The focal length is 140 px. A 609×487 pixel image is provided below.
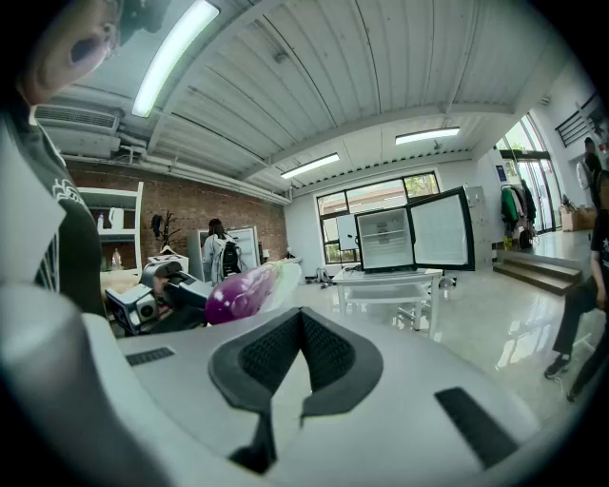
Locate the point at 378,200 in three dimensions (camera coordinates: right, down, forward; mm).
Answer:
(2089, -1143, 3712)

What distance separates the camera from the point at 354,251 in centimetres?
391.9

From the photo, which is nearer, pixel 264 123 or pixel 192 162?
pixel 264 123

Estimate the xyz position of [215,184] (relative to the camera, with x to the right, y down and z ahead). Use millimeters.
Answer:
(-1777, -1140, 2517)

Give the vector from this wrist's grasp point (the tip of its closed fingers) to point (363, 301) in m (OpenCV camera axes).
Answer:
(0.486, 0.438, 0.965)

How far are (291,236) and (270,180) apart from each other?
6.173 ft

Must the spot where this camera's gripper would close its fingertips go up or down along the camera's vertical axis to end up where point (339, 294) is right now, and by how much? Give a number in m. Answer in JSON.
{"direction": "down", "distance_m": 0.381}

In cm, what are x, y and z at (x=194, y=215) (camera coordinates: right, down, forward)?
(-201.2, -46.6, 225.5)

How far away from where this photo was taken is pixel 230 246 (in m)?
1.63

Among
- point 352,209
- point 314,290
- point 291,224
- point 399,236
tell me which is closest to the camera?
point 399,236

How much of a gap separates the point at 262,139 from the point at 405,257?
2.64 meters

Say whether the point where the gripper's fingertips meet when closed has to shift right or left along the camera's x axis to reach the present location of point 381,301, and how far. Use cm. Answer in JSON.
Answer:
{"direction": "right", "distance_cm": 61.4}

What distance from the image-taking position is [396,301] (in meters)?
0.95

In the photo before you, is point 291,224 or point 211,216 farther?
point 291,224

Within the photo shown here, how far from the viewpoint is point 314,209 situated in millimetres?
4339

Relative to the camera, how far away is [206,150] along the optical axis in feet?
6.64

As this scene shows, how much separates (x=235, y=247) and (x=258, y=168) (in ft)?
6.41

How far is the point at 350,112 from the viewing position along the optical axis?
1665 mm

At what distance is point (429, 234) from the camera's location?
2.459ft

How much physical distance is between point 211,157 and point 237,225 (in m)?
1.54

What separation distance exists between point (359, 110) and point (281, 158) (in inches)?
61.82

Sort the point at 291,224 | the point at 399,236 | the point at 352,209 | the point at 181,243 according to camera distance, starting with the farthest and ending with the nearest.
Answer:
1. the point at 291,224
2. the point at 352,209
3. the point at 181,243
4. the point at 399,236

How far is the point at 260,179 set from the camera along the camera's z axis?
3.45m

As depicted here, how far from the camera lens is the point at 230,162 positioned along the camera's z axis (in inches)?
100.16

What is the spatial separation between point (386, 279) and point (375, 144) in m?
2.91

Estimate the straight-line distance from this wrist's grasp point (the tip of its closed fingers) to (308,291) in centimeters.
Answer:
346.3

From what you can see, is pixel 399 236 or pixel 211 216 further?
pixel 211 216
